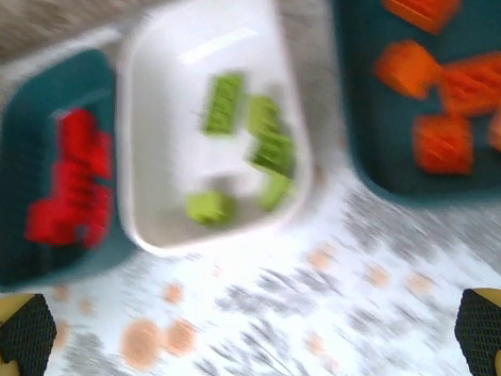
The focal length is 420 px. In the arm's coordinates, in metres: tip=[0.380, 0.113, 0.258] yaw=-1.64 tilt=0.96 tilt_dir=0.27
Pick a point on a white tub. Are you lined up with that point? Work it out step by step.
White tub: pixel (173, 79)
Where the gripper would land, going straight down: (398, 334)
Offset right in the image ≈ -0.190 m
Offset up in the image ≈ 0.259 m
Image right, in the arm's axes = (cos(yaw), sin(yaw)) = (cos(-1.64), sin(-1.64)) = (-0.069, -0.998)
Image up, in the arm's axes = (-sin(yaw), cos(yaw)) = (0.998, -0.069)
Move = offset right × image right + offset up × image up = -0.190 × (-0.069, -0.998) + 0.259 × (0.998, -0.069) = (0.272, 0.172) m
Goal = tip + move = (0.380, 0.113) + (0.272, 0.172) = (0.652, 0.285) m
Length of the move = √(0.272² + 0.172²) = 0.322 m
Lined up (within 0.02 m)? 0.322 ≥ 0.02, so no
